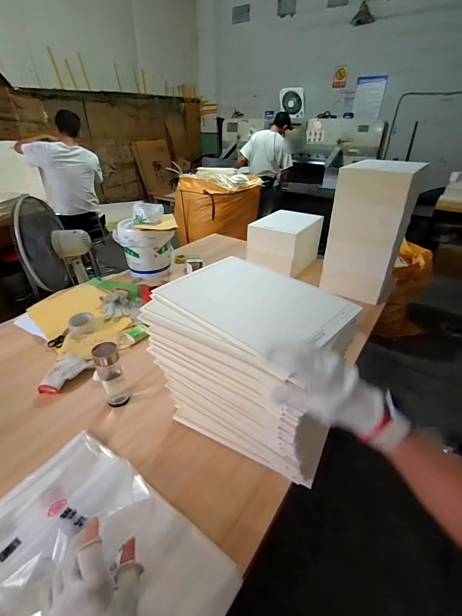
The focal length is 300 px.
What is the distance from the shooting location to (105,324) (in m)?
1.142

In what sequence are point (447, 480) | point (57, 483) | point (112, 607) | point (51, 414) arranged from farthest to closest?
point (51, 414) → point (57, 483) → point (447, 480) → point (112, 607)

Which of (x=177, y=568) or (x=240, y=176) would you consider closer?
(x=177, y=568)

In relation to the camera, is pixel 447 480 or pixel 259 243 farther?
pixel 259 243

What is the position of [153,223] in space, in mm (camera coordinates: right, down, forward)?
(-363, -395, 1383)

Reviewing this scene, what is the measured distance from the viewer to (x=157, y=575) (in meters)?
0.495

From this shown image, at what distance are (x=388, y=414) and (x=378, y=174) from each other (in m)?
0.981

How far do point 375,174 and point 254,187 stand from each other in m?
1.426

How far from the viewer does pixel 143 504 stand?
0.546 meters

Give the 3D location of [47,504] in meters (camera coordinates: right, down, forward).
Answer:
(-0.387, 0.416, 0.627)

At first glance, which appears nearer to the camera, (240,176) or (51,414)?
(51,414)

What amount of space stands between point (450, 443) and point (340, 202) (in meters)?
1.343

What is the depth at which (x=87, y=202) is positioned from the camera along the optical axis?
234.9 centimetres

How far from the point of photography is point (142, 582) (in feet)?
1.574

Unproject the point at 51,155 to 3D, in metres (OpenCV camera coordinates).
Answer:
(-1.330, -1.129, 2.195)

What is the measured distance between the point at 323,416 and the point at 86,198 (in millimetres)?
2554

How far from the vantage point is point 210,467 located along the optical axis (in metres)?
0.690

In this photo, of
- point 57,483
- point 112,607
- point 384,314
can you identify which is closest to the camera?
point 112,607

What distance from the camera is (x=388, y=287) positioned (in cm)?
125.9

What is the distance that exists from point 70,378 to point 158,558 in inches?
23.26

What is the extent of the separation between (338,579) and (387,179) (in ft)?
4.910

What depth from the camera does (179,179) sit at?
8.376ft

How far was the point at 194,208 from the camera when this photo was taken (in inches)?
94.62
